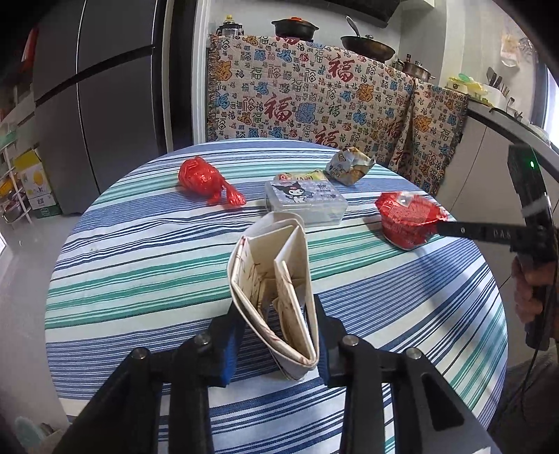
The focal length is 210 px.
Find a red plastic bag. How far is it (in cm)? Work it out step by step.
Position in the image: (204, 180)
Edges: (203, 197), (221, 173)
Span in the image = sqrt((221 - 203)**2 + (197 - 173)**2) = 30 px
Physical span ~ 3.5 cm
Distance from the camera = focal length * physical span / span in the image = 210 * 3.5 / 30 = 24.5 cm
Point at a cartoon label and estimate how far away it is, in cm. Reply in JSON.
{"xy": [305, 200], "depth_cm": 21.7}
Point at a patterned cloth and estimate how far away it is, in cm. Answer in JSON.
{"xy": [314, 101], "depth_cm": 75.5}
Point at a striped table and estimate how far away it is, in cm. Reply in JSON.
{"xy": [139, 251], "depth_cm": 17.9}
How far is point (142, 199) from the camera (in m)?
0.24
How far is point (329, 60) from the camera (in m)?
0.62
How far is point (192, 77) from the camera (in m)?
0.57
